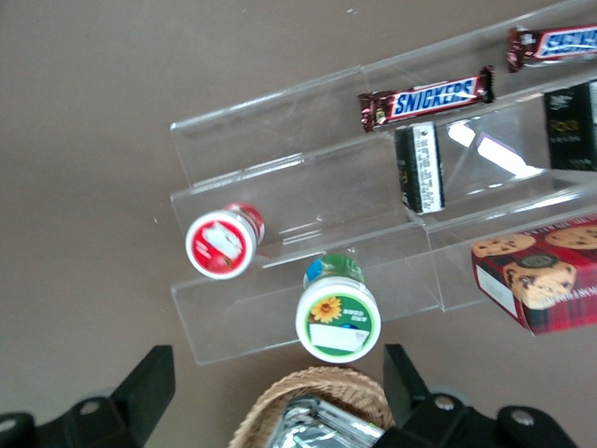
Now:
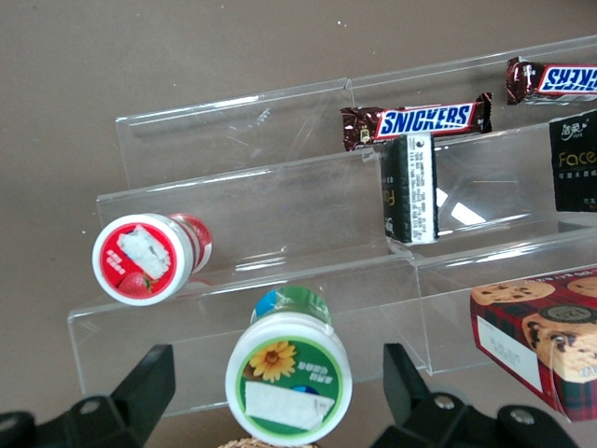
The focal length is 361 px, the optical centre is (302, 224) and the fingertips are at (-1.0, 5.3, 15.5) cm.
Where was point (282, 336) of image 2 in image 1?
[330, 293]
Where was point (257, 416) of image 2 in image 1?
[320, 345]
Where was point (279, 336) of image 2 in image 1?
[328, 294]
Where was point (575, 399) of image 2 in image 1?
[536, 320]
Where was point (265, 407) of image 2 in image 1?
[324, 339]
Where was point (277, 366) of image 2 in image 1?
[329, 313]
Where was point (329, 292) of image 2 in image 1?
[360, 255]
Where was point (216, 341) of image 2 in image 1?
[279, 297]
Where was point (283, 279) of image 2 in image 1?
[324, 249]
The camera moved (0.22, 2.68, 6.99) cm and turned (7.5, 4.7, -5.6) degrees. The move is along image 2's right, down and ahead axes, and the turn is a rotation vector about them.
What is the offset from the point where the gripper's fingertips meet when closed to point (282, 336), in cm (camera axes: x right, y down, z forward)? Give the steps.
Same point in image 1: (330, 293)
Lens distortion: small
Corrected for the turn = (330, 293) rotated by (-7.5, -4.7, 5.6) degrees = (291, 344)
Shift in x = 291 - 282 = 9 px, too small to triangulate
Depth by eye ≈ 15.0 cm
Right of the camera = (x - centre x) * depth / focal length = (282 - 302) * 15.0 / 361 = -0.8 cm
Down from the camera = (y - centre y) * depth / focal length = (336 - 224) * 15.0 / 361 = 4.7 cm
From the fingertips = (right, down, depth) - fingertips = (-0.8, 4.7, 15.0) - (-1.0, 5.3, 15.5) = (0.2, -0.6, -0.5) cm
If I closed now, would that point be between the fingertips? yes
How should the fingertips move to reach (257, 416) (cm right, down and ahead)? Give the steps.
Same point in image 1: (320, 345)
Lens distortion: small, but the point shifts too little to triangulate reliably
Depth by eye ≈ 14.9 cm
Right of the camera = (x - centre x) * depth / focal length = (257 - 302) * 14.9 / 361 = -1.9 cm
Down from the camera = (y - centre y) * depth / focal length = (416 - 224) * 14.9 / 361 = 7.9 cm
From the fingertips = (right, down, depth) - fingertips = (-1.9, 7.9, 14.9) - (-1.0, 5.3, 15.5) = (-0.9, 2.6, -0.6) cm
If I closed now, would that point be between the fingertips? no
